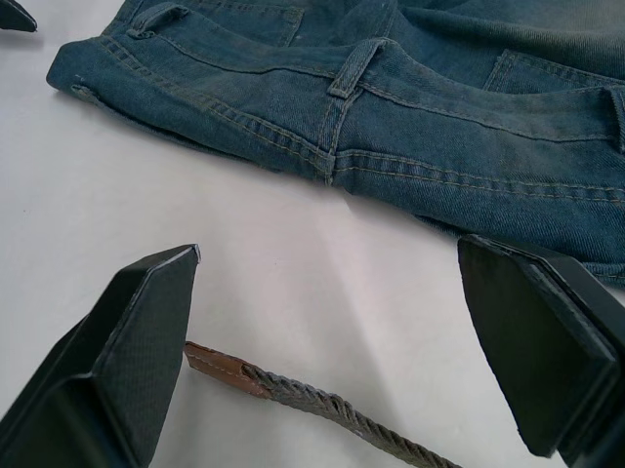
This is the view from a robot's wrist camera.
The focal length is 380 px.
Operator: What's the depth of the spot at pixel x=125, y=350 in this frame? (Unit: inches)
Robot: 2.5 in.
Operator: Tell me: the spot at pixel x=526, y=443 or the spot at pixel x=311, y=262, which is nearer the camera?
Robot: The spot at pixel x=526, y=443.
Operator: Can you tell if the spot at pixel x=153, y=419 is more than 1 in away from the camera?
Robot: Yes.
